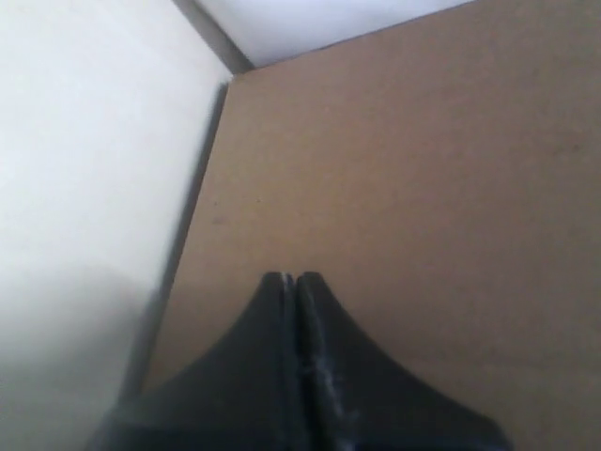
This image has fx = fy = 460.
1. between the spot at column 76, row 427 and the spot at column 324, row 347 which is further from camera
I'd go with the spot at column 76, row 427.
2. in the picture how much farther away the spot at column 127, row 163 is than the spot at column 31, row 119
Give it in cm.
Approximately 2.9 centimeters.
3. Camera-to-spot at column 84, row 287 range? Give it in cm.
Looks like 15.5 centimeters.
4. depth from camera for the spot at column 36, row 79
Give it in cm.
15.0 centimeters, roughly.
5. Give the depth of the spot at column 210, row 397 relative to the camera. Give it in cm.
Estimated at 6.2 centimeters.
